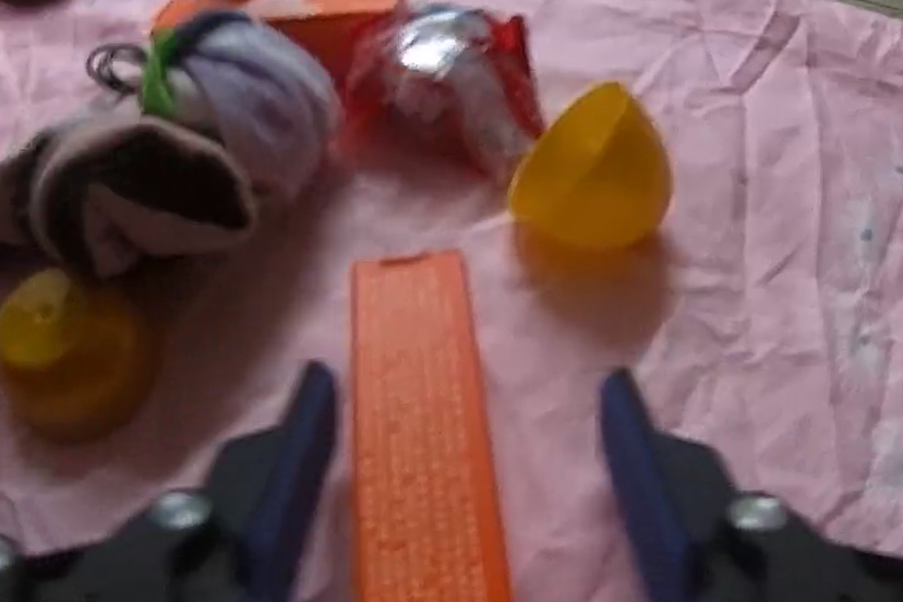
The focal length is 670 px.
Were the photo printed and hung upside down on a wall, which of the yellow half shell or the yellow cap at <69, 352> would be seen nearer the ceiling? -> the yellow cap
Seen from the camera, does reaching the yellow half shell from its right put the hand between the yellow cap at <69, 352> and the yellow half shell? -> no
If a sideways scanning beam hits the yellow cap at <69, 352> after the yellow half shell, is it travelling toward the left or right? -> left
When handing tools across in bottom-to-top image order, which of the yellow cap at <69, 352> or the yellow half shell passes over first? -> the yellow cap
